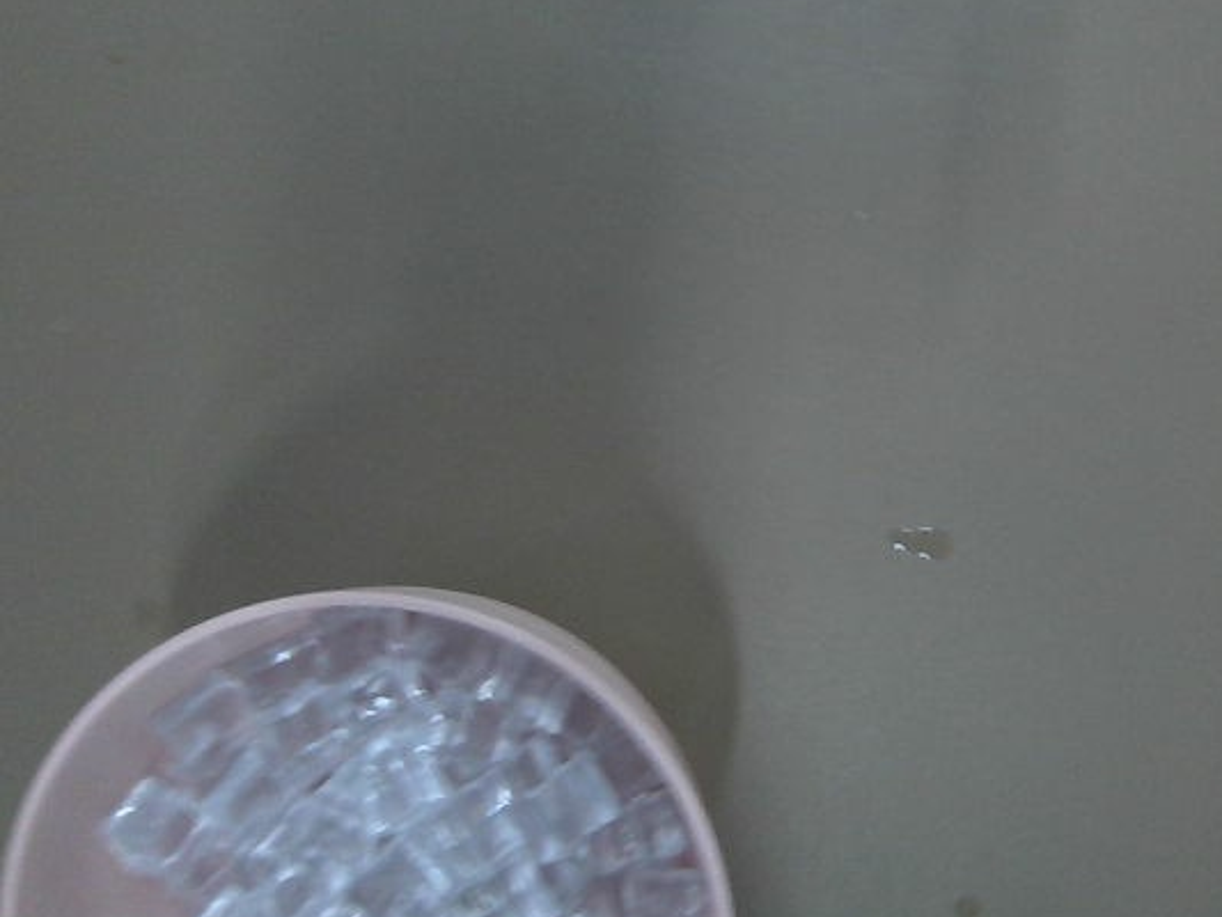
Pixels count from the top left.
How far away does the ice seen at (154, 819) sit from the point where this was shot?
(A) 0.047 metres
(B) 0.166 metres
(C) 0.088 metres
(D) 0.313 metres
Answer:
D
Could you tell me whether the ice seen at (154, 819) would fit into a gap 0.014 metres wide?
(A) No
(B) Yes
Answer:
A
